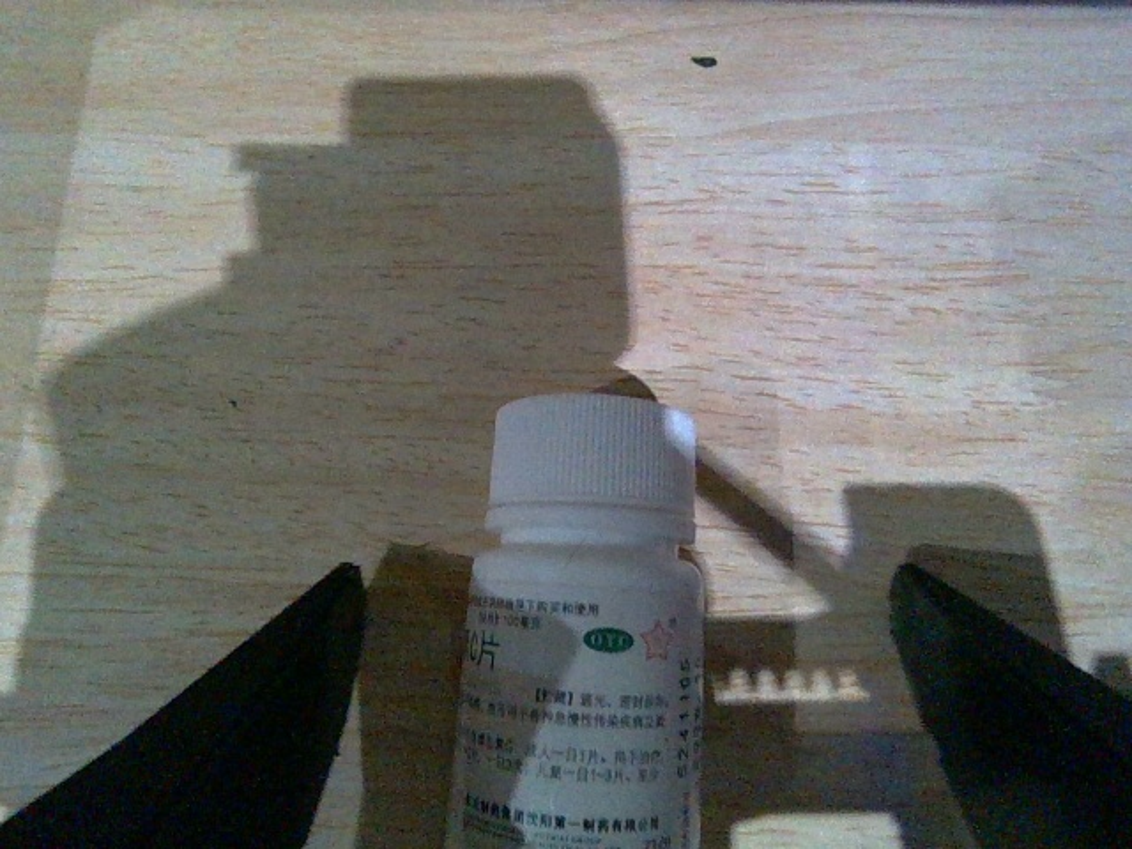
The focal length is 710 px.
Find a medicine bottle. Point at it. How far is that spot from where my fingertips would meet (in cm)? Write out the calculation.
Where the fingertips would meet: at (621, 591), depth: about 10.0 cm
Medicine bottle: at (584, 619), depth: about 7.6 cm
Ahead = object depth - fingertip depth = 7.6 - 10.0 = -2.4 cm
Right of the fingertips: about -0.6 cm
Down from the fingertips: about -0.2 cm
Straight-line distance = sqrt(ahead^2 + right^2 + down^2) = sqrt((-2.4)^2 + (-0.6)^2 + (-0.2)^2) = 2.5 cm
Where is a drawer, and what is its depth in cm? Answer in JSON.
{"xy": [848, 266], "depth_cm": 11.0}
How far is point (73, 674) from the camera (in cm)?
9.9
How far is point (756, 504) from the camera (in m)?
0.102
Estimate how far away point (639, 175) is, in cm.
11.5
